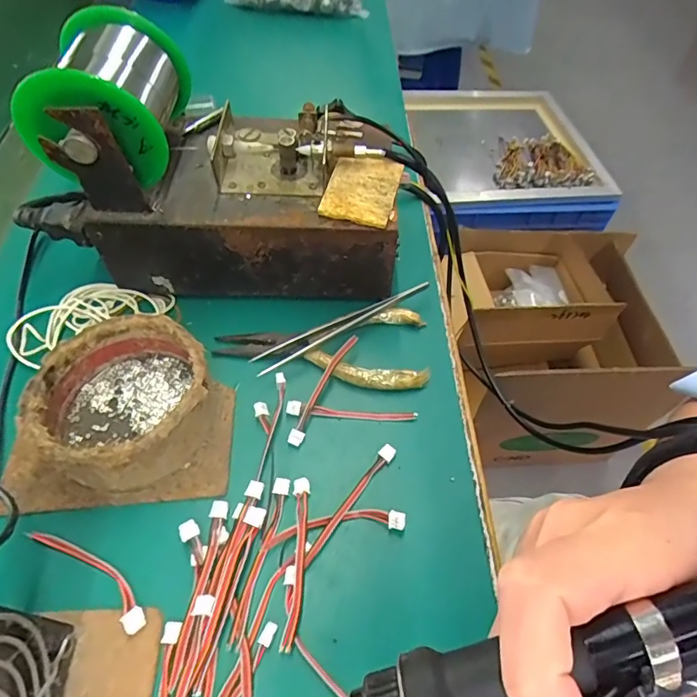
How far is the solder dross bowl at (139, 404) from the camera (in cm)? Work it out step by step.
Opposite edges: (47, 466), (198, 340)
Actual span across the view ≈ 10.4 cm
Span in the image = √((198 - 47)² + (466 - 340)²) = 197 px
Focal length ≈ 490 px
Distance = focal length × actual span / span in the image = 490 × 10.4 / 197 = 25.9 cm
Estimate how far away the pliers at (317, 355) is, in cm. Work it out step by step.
Opposite edges: (215, 348), (425, 326)
Actual span across the view ≈ 13.6 cm
Span in the image = √((425 - 215)² + (348 - 326)²) = 211 px
Distance = focal length × actual span / span in the image = 490 × 13.6 / 211 = 31.6 cm
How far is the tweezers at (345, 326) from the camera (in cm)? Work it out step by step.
Opposite edges: (260, 371), (427, 287)
Actual span across the view ≈ 12.1 cm
Span in the image = √((427 - 260)² + (371 - 287)²) = 187 px
Distance = focal length × actual span / span in the image = 490 × 12.1 / 187 = 31.7 cm
